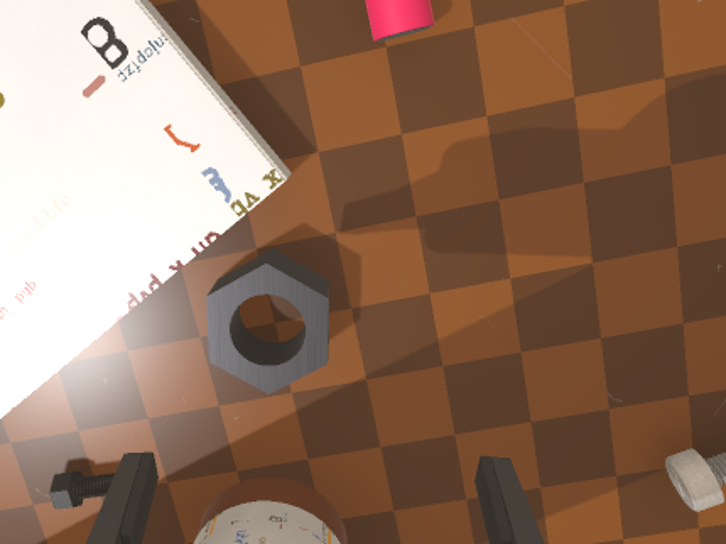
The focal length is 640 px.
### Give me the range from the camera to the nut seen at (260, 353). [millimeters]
About 213mm from the camera.

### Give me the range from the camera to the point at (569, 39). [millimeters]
About 202mm from the camera.

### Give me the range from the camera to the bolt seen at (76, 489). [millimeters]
About 228mm from the camera.

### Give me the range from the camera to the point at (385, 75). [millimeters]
About 202mm from the camera.

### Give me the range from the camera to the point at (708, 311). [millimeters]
About 227mm from the camera.

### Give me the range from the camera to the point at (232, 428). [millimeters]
About 234mm from the camera.

